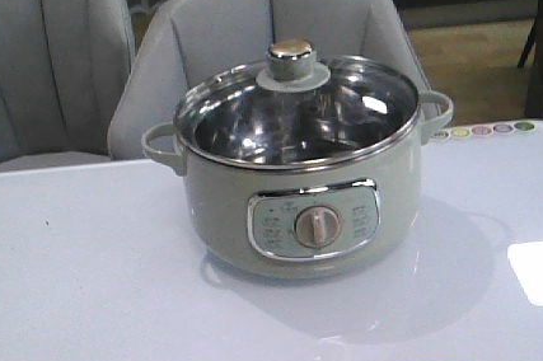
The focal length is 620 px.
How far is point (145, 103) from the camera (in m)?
0.901
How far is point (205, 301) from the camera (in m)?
0.616
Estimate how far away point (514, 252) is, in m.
0.637
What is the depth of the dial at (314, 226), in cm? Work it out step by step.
Physical span ≈ 3.9 cm
Edge pixels: (295, 226), (340, 226)
Span in pixels = 340 - 295 = 45 px
Distance = focal length · physical span / span in pixels = 620 · 3.9 / 45 = 53.7 cm
